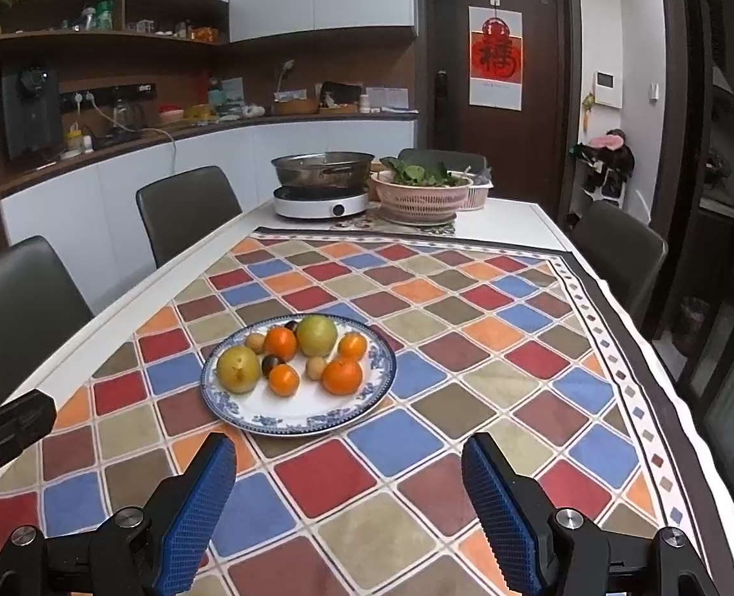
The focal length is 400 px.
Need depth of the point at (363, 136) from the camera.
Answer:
1975 millimeters or so.
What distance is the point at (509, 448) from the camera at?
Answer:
Approximately 336 millimeters.
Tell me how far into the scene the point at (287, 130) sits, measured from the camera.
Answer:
I'd estimate 2001 millimeters.
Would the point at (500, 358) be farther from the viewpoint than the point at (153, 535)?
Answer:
Yep.
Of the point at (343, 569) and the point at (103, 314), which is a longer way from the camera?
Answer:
Farther: the point at (103, 314)
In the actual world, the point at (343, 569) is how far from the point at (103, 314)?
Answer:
roughly 564 millimeters
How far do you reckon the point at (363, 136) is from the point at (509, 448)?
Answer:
Around 1921 millimeters.
